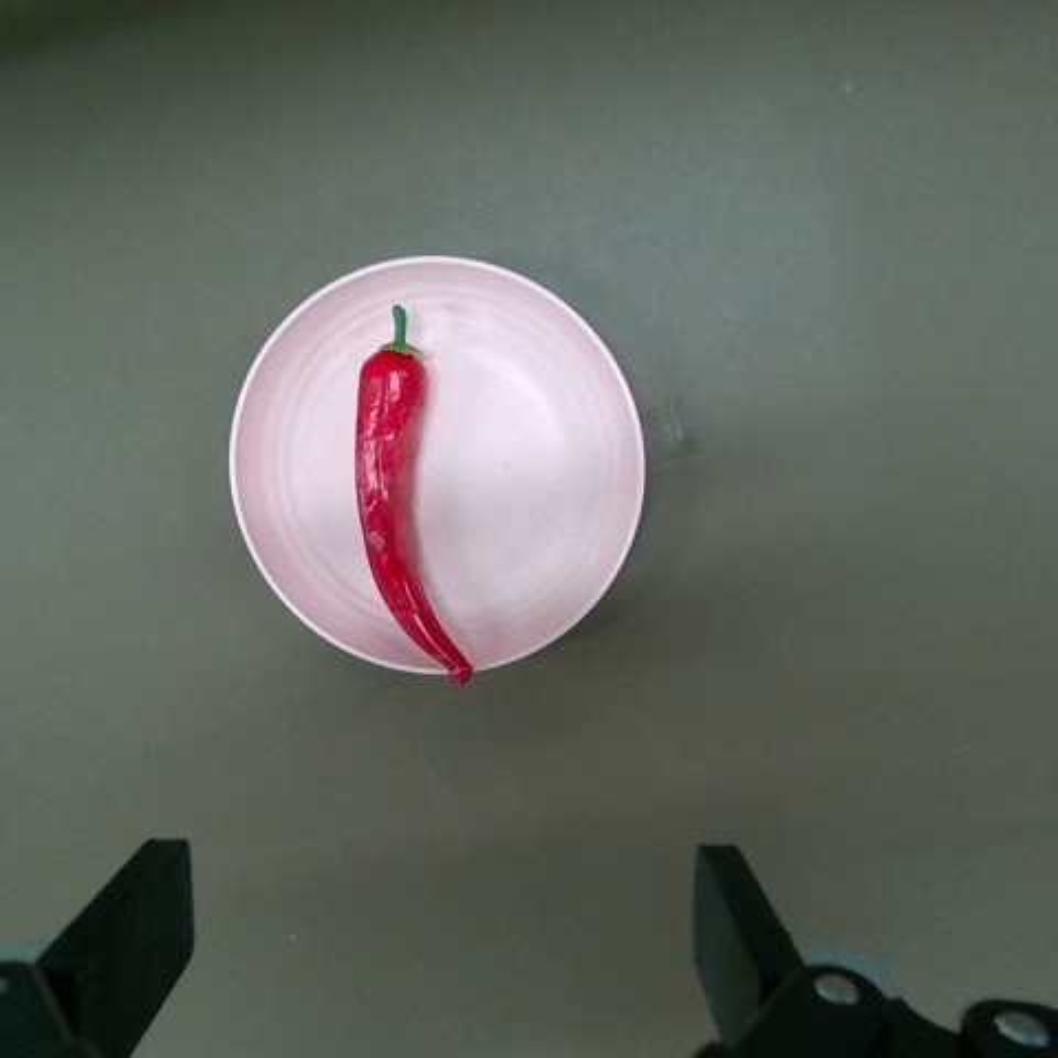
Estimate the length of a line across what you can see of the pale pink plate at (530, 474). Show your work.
Real size ~ 19.5 cm
Edges: (230, 465), (642, 465)
Apparent size = 642 - 230 = 412 px
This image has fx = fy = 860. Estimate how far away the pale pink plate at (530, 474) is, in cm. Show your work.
Distance from the camera = focal length * real size / apparent size = 860 * 19.5 / 412 = 40.7 cm
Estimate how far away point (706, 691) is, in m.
0.44
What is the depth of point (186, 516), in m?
0.44
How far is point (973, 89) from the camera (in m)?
0.38
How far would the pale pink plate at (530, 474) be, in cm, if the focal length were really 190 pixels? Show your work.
Distance from the camera = focal length * real size / apparent size = 190 * 19.5 / 412 = 9.0 cm
